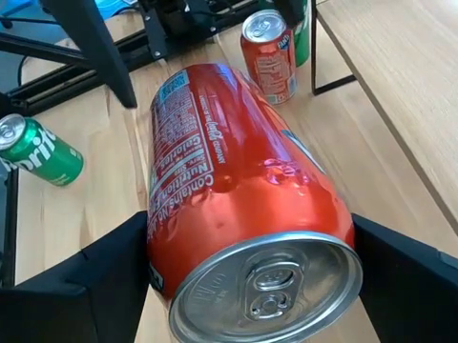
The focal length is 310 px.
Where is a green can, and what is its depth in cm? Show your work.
Pixel: (31, 149)
Opposite edges: (24, 167), (50, 131)
Size in the image = sqrt((50 - 24)^2 + (167 - 131)^2) = 44 px
Real size ≈ 6.1 cm
Depth = focal length * real size / size in the image = 310 * 6.1 / 44 = 43.0 cm
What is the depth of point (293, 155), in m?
0.088
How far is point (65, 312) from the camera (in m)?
0.053
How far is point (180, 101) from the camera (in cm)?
11.8
